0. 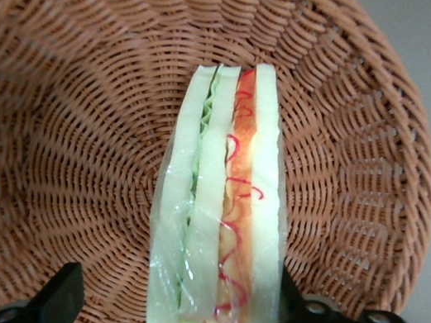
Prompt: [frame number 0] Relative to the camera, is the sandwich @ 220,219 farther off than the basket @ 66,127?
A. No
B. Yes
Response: A.

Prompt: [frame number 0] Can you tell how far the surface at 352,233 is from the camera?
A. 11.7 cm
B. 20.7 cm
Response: B.

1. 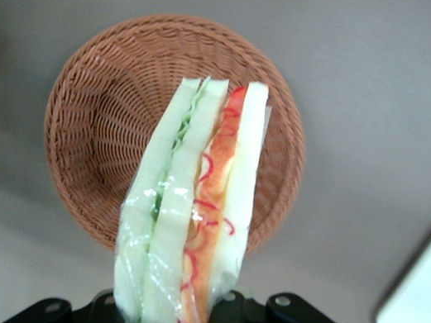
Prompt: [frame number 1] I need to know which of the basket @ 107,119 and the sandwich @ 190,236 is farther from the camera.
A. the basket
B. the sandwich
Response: A.

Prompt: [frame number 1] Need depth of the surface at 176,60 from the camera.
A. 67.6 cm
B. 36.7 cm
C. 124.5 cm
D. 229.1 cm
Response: B.

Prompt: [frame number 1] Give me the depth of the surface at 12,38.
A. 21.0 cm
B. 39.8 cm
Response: B.

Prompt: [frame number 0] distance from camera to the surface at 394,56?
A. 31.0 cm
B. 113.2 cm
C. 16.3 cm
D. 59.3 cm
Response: C.

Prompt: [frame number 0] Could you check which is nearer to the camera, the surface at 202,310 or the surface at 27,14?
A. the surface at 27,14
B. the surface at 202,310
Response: B.

